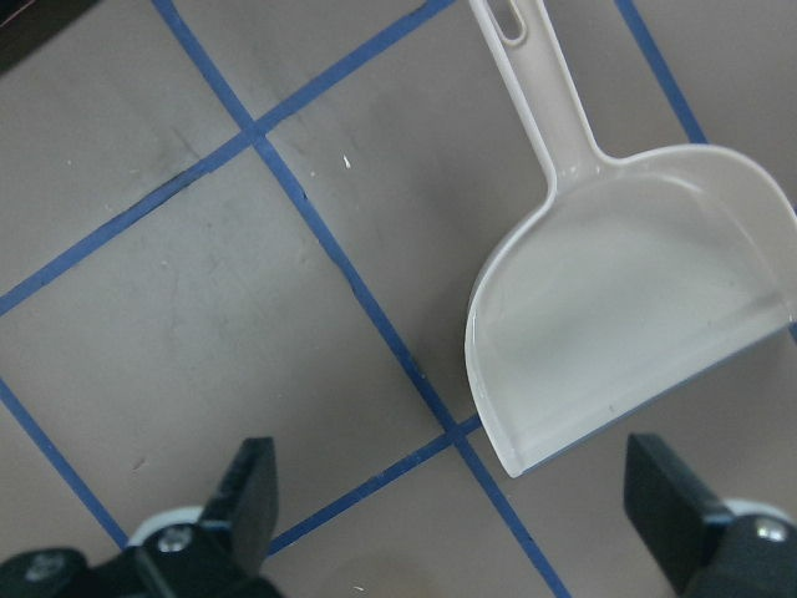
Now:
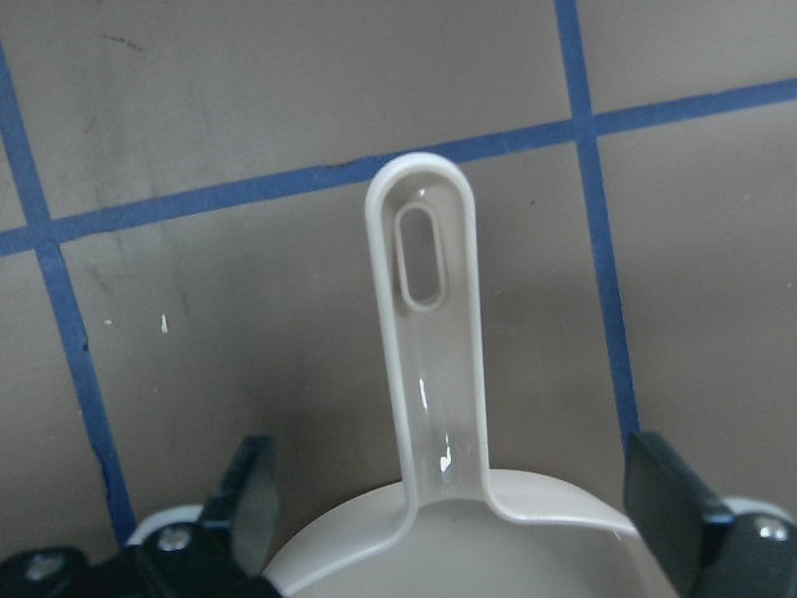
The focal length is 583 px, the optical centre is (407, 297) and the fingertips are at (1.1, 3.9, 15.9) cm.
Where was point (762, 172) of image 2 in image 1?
out of view
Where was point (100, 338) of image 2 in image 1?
[311, 186]
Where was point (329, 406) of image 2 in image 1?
[470, 178]
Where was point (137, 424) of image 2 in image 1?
[354, 234]
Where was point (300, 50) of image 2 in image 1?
out of view
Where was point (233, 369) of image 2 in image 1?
[400, 175]
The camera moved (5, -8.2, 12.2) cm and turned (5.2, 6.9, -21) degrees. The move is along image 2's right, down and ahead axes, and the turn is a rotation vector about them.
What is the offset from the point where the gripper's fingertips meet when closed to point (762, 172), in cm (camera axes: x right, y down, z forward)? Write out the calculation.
Same point in image 1: out of view, so can't triangulate
Estimated depth ≈ 27.1 cm
Right of the camera = (x - centre x) × depth / focal length = (762 - 407) × 27.1 / 583 = 16.5 cm
Down from the camera = (y - centre y) × depth / focal length = (172 - 297) × 27.1 / 583 = -5.8 cm
Offset = (right, down, depth) - fingertips = (16.5, -5.8, 27.1) - (1.1, 3.9, 15.9) = (15.4, -9.7, 11.2) cm
Between the fingers? no
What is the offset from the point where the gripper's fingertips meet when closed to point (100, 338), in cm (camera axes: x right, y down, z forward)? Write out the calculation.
Same point in image 1: (311, 186)
Lens distortion: small
With the camera's turn undone = (311, 186) rotated by (-5.2, -6.9, 21) degrees = (278, 197)
Parallax in x = 278 - 100 = 178 px
Pixels from centre = 278 - 407 = -129 px
Depth = (focal length × move right - pixels from centre × move ahead) / parallax = (583 × 5 - (-129) × 12.2) / 178 = (2915 - (-1573.8)) / 178 = 4488.8 / 178 = 25.2 cm
Right of the camera = (x - centre x) × depth / focal length = (100 - 407) × 25.2 / 583 = -13.3 cm
Down from the camera = (y - centre y) × depth / focal length = (338 - 297) × 25.2 / 583 = 1.8 cm
Offset = (right, down, depth) - fingertips = (-13.3, 1.8, 25.2) - (1.1, 3.9, 15.9) = (-14.4, -2.1, 9.3) cm
Between the fingers? no
